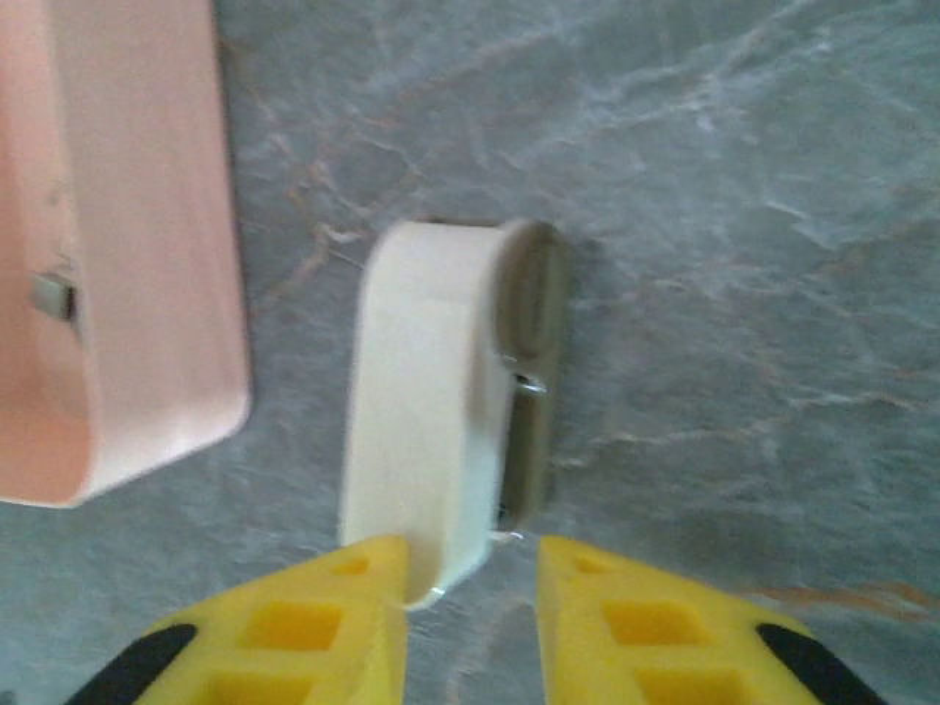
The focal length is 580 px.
> Say the move that gets the fingers lined up with the stapler at <438, 441>. [millimetres]
6mm to the left / 24mm up
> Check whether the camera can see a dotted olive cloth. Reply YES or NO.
NO
